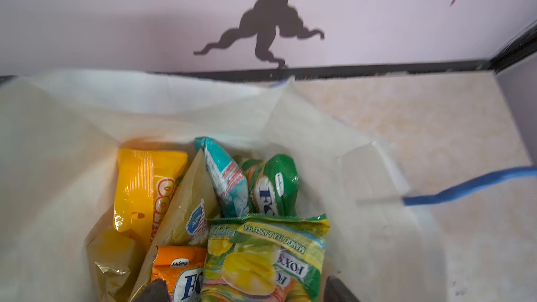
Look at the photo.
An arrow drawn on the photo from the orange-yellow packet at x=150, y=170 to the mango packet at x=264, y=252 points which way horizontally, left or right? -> Right.
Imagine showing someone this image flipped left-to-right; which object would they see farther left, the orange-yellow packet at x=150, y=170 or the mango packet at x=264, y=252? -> The mango packet.
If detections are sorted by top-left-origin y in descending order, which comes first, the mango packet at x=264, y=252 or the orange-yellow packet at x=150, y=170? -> The mango packet.
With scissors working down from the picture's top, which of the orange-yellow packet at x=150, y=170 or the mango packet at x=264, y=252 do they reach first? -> The orange-yellow packet.
